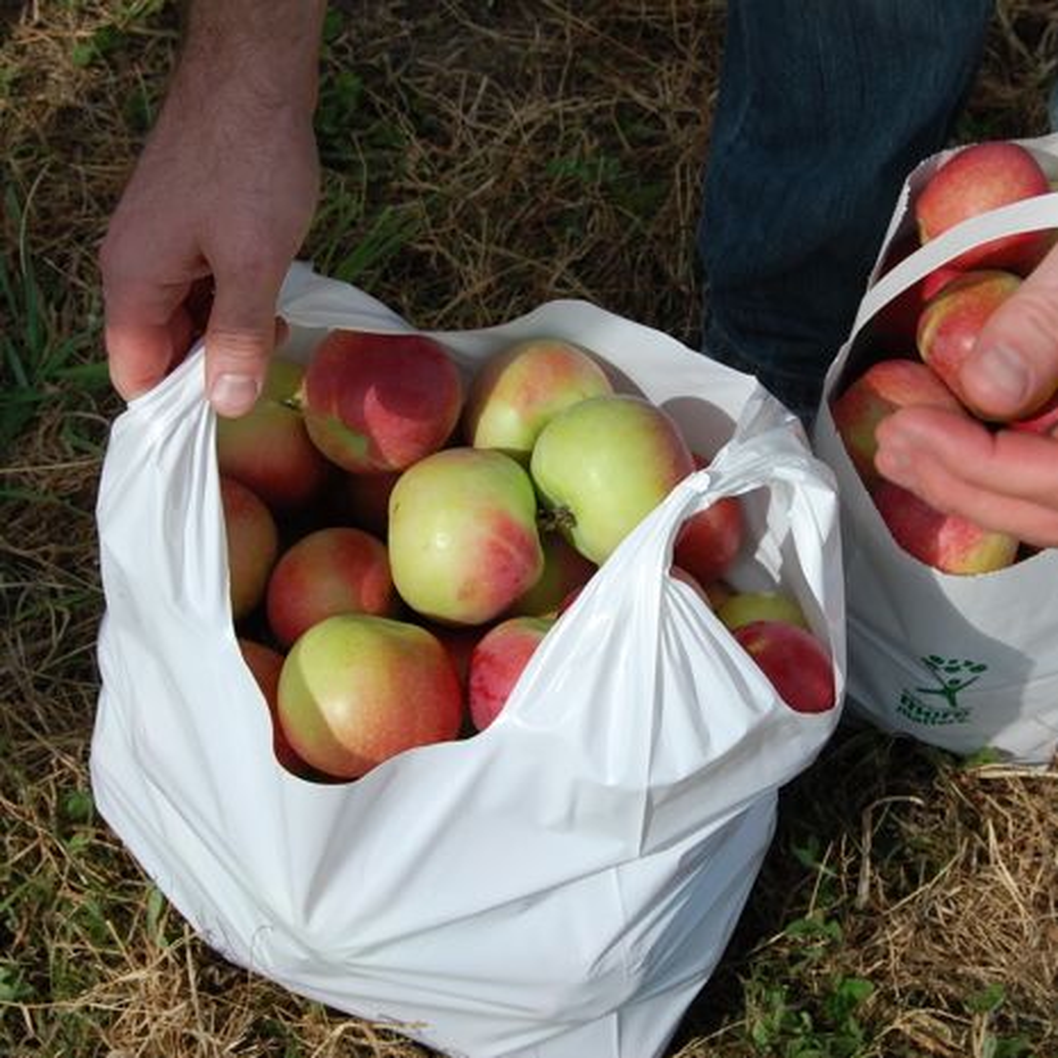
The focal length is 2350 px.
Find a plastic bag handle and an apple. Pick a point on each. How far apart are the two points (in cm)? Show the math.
Plastic bag handle: pixel (738, 481), depth ≈ 96.7 cm
Apple: pixel (367, 692), depth ≈ 96.6 cm
Gap in the image plane ≈ 17.6 cm
Depth gap = 96.7 - 96.6 = 0.1 cm
Straight-line distance = √(gap in the image plane² + depth gap²) = √(17.6² + 0.1²) = 17.6 cm
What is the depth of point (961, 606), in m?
1.066
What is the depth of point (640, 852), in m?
0.953
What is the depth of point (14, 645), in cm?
122.8
